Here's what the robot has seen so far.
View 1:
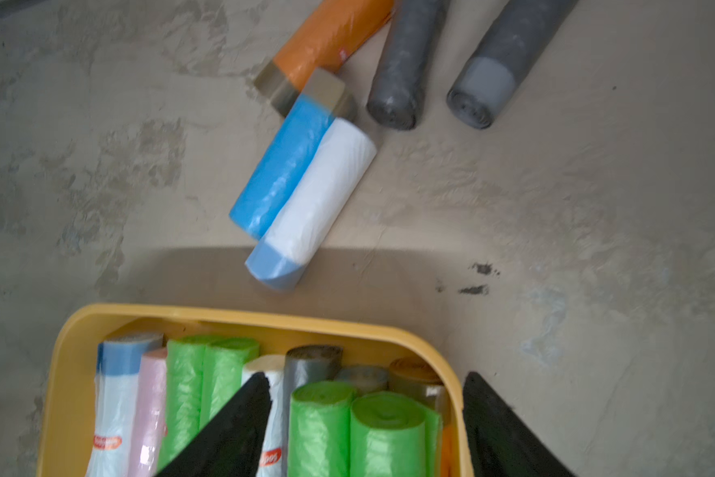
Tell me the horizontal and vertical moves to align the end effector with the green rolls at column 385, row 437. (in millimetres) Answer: right 11 millimeters, down 74 millimeters
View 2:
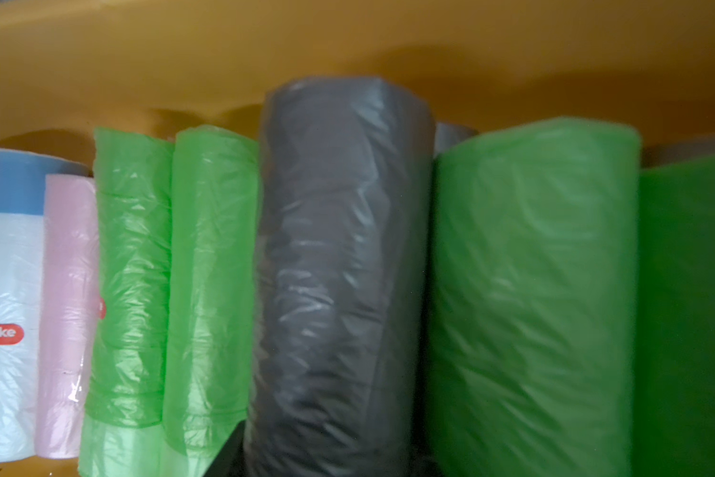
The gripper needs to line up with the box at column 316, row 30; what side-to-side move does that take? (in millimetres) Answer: left 3 millimeters
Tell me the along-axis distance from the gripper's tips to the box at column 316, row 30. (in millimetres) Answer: approx. 63 millimeters
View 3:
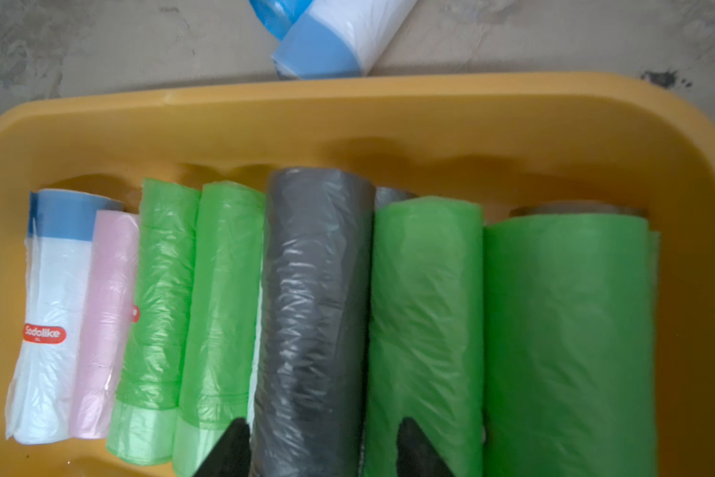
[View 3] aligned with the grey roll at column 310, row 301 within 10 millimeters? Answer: no
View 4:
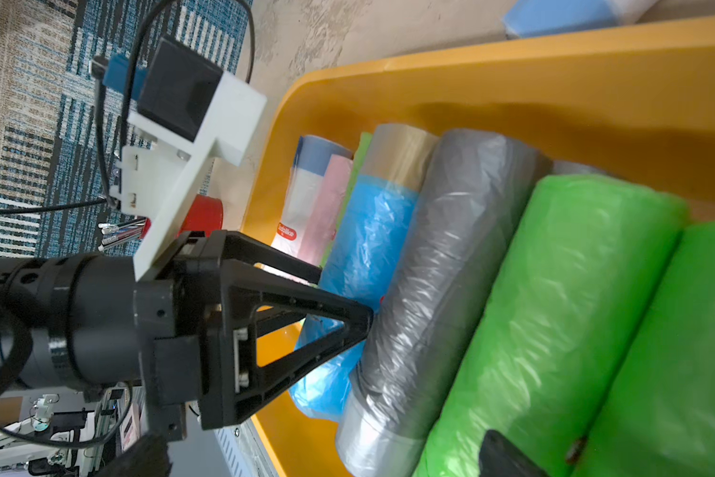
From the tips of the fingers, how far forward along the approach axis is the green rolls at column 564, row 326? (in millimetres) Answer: approx. 17 millimeters
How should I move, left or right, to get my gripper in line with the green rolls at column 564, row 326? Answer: right
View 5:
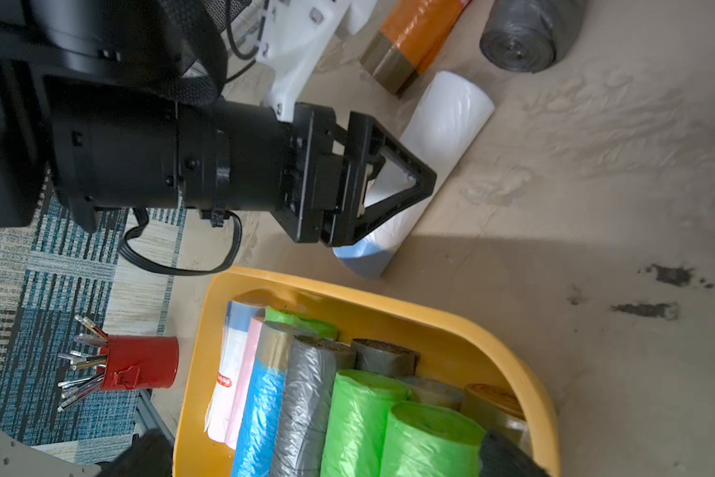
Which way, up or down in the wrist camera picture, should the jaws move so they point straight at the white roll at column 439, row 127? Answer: up
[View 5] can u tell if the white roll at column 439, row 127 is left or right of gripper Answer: right
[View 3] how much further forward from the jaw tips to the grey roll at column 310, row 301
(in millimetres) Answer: approx. 36 millimeters
